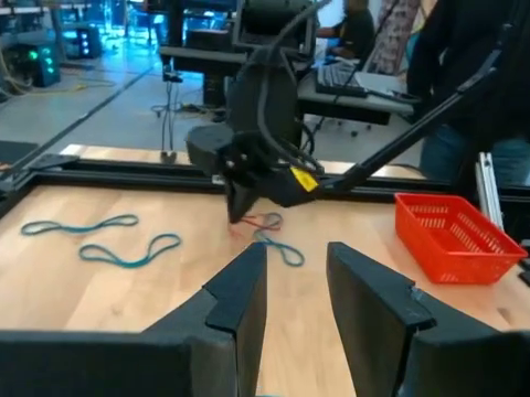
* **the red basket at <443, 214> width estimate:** 17 centimetres.
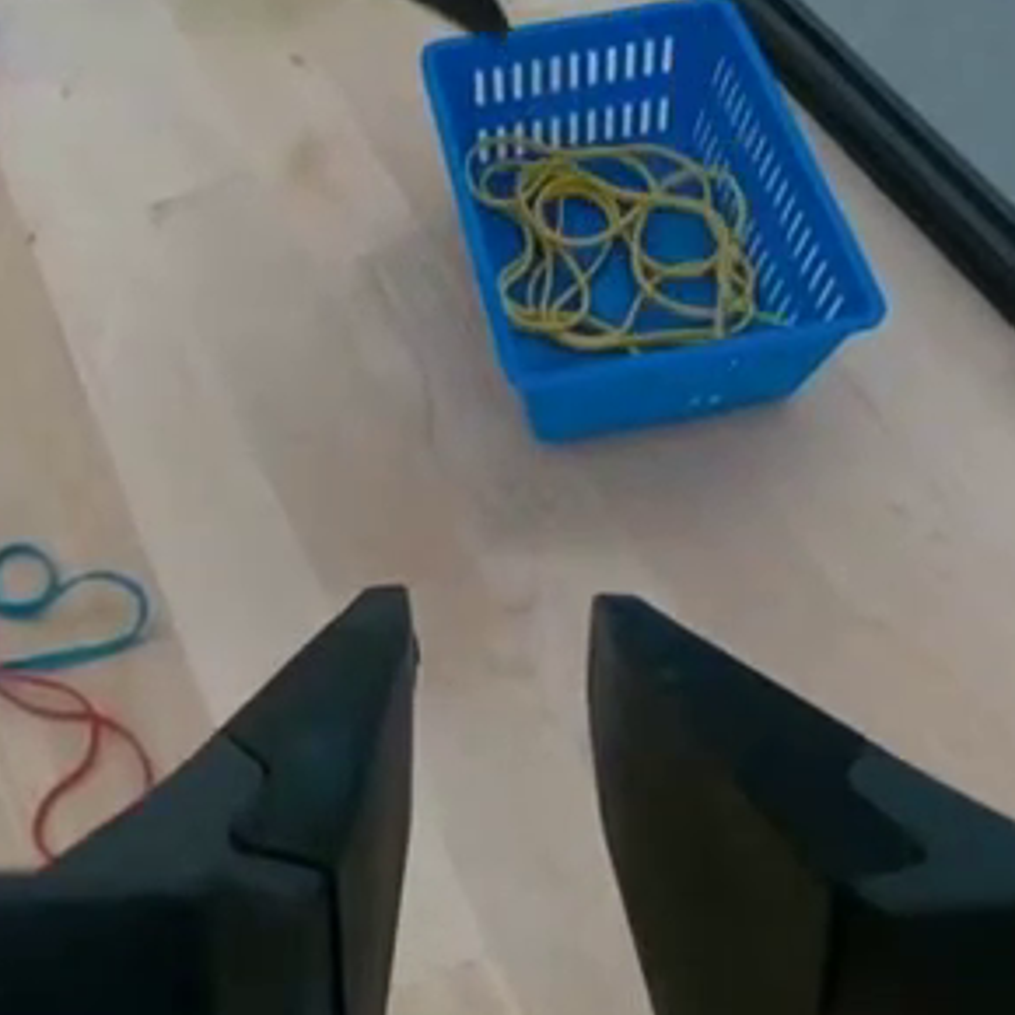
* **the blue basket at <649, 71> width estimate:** 12 centimetres.
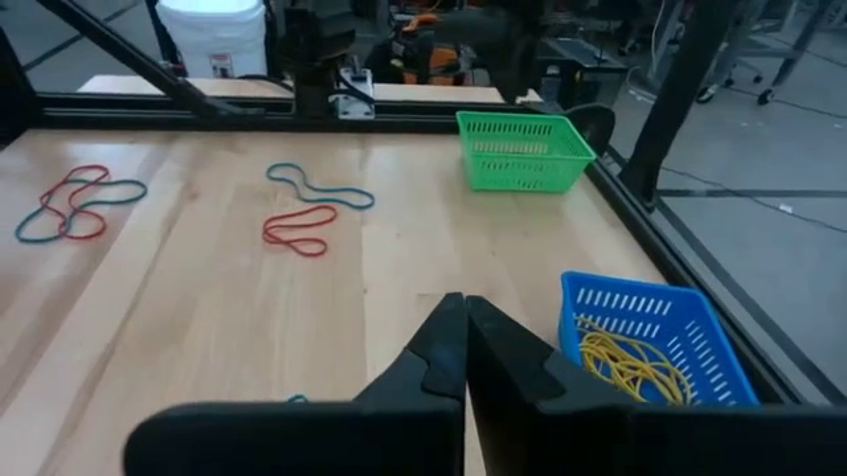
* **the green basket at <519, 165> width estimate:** 15 centimetres.
